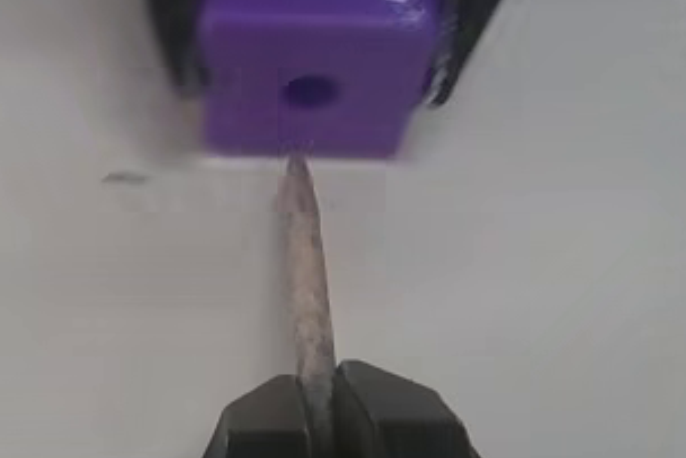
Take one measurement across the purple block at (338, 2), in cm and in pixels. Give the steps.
Real size ≈ 2.6 cm
Endpoints: (204, 0), (437, 5)
Apparent size = √((437 - 204)² + (5 - 0)²) = 233 px
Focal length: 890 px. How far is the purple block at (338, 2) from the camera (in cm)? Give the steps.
Depth = focal length × real size / apparent size = 890 × 2.6 / 233 = 9.9 cm
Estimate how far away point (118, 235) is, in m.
0.12
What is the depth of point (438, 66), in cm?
10.7
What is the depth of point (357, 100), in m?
0.11
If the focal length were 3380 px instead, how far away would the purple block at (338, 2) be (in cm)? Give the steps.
Depth = focal length × real size / apparent size = 3380 × 2.6 / 233 = 37.7 cm
